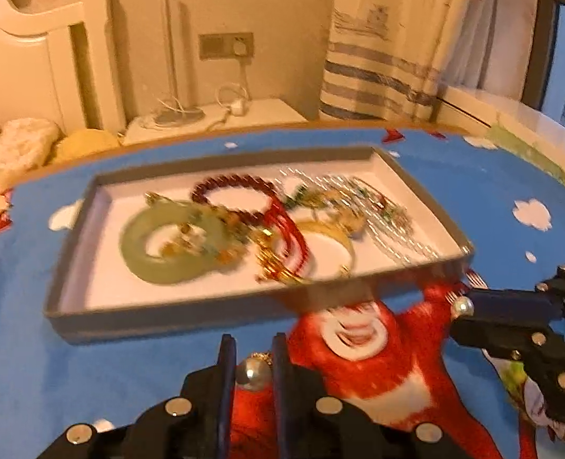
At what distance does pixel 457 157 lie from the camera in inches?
16.72

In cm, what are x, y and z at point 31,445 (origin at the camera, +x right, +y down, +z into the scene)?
(-13.7, 11.6, 10.8)

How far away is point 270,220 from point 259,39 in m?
0.94

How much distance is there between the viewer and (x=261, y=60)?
99.1 centimetres

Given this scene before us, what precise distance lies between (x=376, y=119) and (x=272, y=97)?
0.41m

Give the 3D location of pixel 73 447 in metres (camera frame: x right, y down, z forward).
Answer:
(-0.048, 0.050, 0.051)

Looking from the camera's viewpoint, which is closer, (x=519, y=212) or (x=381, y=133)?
(x=519, y=212)

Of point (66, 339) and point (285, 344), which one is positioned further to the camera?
point (66, 339)

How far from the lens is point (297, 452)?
6.4 centimetres

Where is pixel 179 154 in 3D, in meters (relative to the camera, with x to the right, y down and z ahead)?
(-0.115, -0.088, 0.352)

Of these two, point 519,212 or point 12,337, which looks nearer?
point 12,337

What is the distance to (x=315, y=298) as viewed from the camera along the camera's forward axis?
190mm

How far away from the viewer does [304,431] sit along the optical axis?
0.07 m

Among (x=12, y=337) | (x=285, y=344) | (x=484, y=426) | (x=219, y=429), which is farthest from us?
(x=12, y=337)

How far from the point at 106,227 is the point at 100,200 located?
3.5 centimetres

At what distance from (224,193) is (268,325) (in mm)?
149

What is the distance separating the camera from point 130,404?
0.14 metres

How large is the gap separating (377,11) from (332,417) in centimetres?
89.8

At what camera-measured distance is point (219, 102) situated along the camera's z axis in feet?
3.36

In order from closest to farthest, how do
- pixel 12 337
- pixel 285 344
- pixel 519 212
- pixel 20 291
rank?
pixel 285 344
pixel 12 337
pixel 20 291
pixel 519 212

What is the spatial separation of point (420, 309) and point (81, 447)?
211mm

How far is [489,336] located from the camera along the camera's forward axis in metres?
0.13

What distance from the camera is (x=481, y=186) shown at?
1.192 ft
